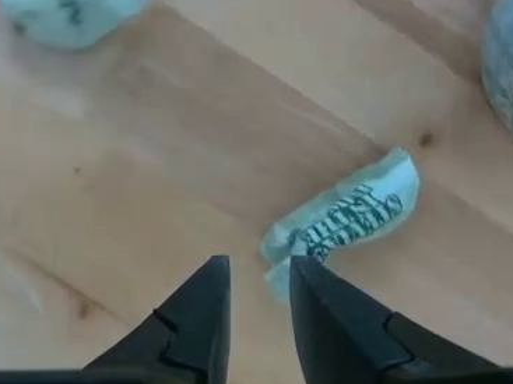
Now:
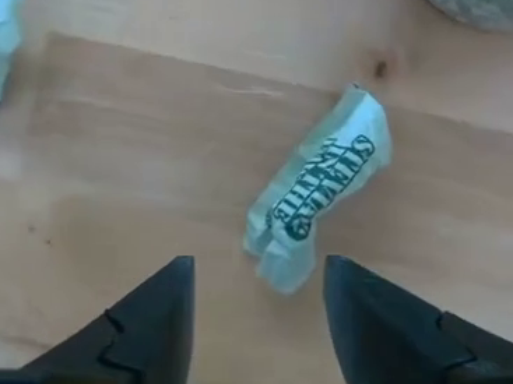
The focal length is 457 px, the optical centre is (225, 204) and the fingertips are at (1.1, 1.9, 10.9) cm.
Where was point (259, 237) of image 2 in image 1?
[278, 248]
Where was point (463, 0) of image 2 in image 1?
out of view
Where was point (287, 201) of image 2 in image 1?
[315, 229]
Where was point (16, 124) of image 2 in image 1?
[93, 72]
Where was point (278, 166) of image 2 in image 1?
[314, 194]
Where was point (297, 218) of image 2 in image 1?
[320, 247]
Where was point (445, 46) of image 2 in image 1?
[485, 139]
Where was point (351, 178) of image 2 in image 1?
[375, 229]
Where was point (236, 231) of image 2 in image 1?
[256, 233]
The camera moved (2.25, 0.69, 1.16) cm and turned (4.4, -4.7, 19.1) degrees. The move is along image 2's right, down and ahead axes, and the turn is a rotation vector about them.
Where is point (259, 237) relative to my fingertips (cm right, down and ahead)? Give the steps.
Same point in image 1: (278, 248)
Lens distortion: small
With the camera's turn undone = (278, 248) rotated by (-4.4, 4.7, -19.1) degrees = (334, 257)
Disparity in x = 334 - 259 = 75 px
Pixels from centre = 334 - 225 = 109 px
Depth = (focal length · move right - pixels from centre · move ahead) / disparity = (457 · 2.25 - 109 · 1.16) / 75 = (1028.25 - 126.44) / 75 = 901.81 / 75 = 12.0 cm
Right of the camera = (x - centre x) · depth / focal length = (259 - 225) · 12.0 / 457 = 0.9 cm
Down from the camera = (y - centre y) · depth / focal length = (237 - 204) · 12.0 / 457 = 0.9 cm
Offset = (right, down, depth) - fingertips = (0.9, 0.9, 12.0) - (1.1, 1.9, 10.9) = (-0.2, -1.0, 1.1) cm
Between the fingers? maybe
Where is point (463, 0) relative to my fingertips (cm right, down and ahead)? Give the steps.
Same point in image 1: out of view, so can't triangulate
Depth by eye ≈ 10.8 cm
Right of the camera = (x - centre x) · depth / focal length = (463 - 225) · 10.8 / 457 = 5.6 cm
Down from the camera = (y - centre y) · depth / focal length = (0 - 204) · 10.8 / 457 = -4.8 cm
Offset = (right, down, depth) - fingertips = (5.6, -4.8, 10.8) - (1.1, 1.9, 10.9) = (4.5, -6.7, -0.1) cm
Between the fingers? no
